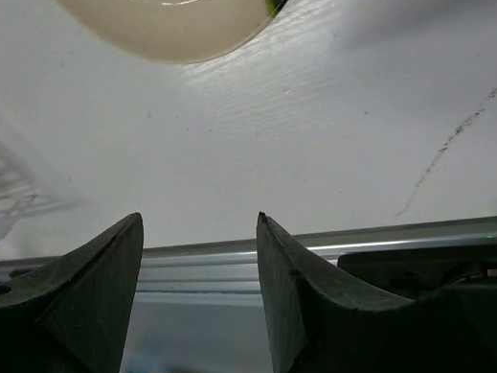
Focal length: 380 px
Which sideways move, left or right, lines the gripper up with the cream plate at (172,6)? left
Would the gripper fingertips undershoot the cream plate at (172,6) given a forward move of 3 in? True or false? true
